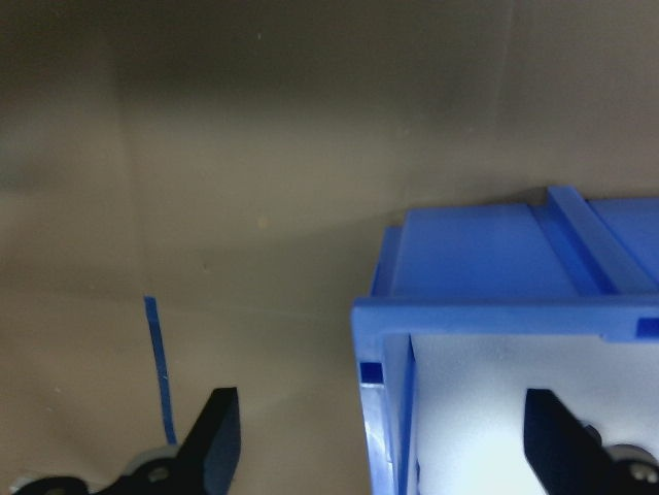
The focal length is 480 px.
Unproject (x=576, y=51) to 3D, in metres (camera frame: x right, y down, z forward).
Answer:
(0.118, -0.096, 0.233)

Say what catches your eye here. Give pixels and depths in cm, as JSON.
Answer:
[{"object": "blue wall", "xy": [383, 340], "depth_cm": 16.8}]

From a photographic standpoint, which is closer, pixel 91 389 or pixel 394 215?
pixel 394 215

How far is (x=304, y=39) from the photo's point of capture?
25.3cm

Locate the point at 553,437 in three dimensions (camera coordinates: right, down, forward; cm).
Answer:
(5.5, 4.8, 12.0)

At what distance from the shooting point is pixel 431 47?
0.244m

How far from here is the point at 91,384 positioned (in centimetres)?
38.8

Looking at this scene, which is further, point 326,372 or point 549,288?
point 326,372

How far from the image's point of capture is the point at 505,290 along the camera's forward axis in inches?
6.99

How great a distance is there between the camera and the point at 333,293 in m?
0.312

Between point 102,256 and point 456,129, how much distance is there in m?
0.250

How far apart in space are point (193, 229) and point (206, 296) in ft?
0.164

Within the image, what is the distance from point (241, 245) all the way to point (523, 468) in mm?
232

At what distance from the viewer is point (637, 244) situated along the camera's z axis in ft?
0.679

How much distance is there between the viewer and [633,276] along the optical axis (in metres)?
0.169

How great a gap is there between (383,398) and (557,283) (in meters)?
0.078

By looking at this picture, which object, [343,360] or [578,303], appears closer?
[578,303]

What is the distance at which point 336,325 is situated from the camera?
322 mm
